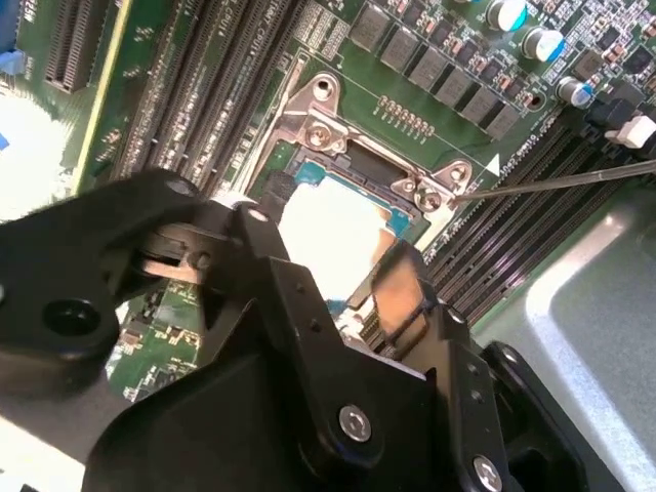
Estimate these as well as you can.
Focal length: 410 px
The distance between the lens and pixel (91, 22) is 4.3 inches.
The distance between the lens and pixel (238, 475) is 2.2 inches.
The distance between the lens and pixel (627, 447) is 4.8 inches.
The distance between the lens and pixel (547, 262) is 6.6 inches.
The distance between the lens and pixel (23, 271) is 2.4 inches.
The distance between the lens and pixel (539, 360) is 6.2 inches.
